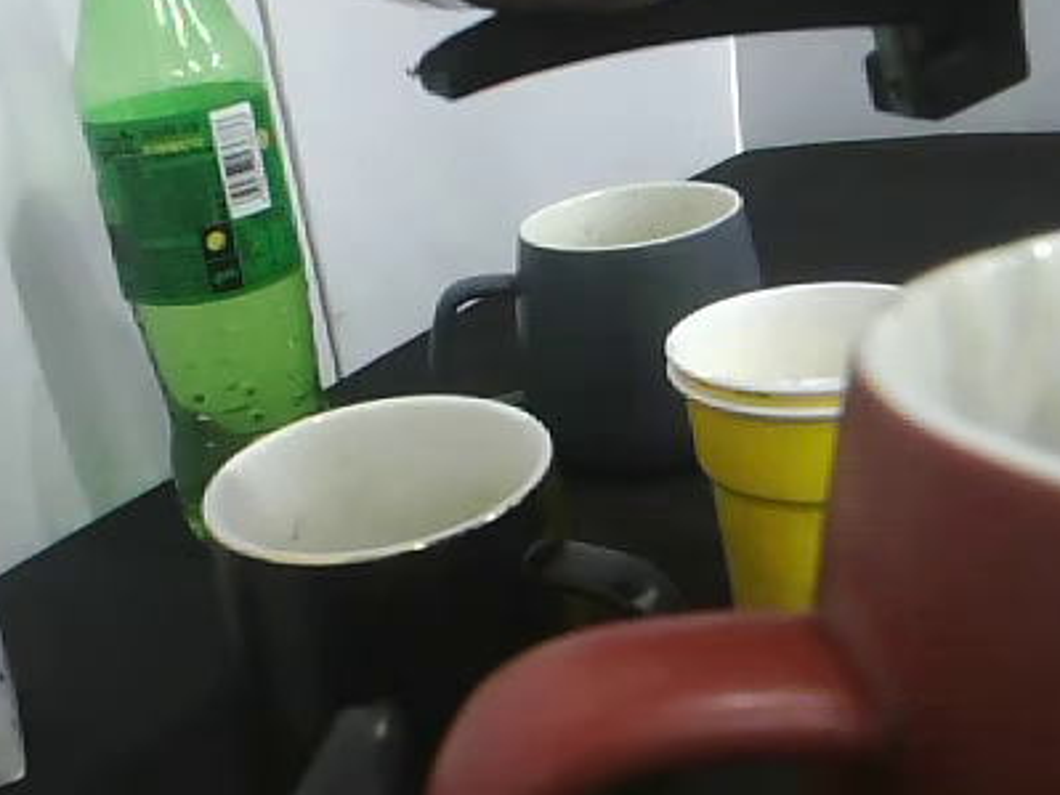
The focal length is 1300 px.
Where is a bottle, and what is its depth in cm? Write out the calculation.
Pixel: (176, 105)
Edges: (103, 205), (282, 166)
Apparent size = √((282 - 103)² + (205 - 166)²) = 183 px
True size ≈ 5.7 cm
Depth = focal length · true size / apparent size = 1300 · 5.7 / 183 = 40.5 cm
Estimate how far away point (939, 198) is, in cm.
66.7
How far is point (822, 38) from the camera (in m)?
0.79
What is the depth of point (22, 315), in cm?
46.8
